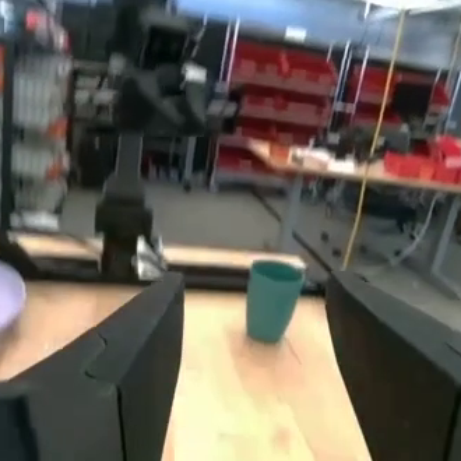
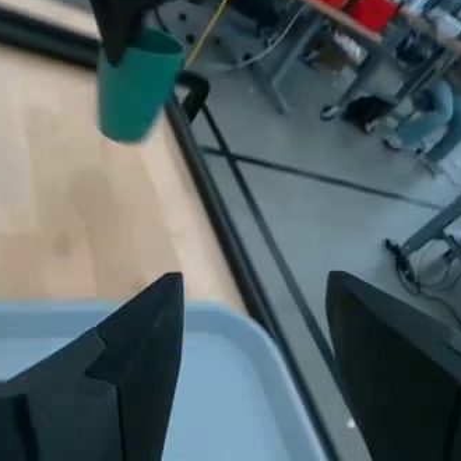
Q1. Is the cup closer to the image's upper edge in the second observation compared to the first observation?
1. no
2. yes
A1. 2

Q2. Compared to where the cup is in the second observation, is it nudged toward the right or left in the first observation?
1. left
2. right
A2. 2

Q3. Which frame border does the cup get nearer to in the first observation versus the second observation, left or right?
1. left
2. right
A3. 2

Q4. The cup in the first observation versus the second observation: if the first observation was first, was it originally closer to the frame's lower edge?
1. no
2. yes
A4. 2

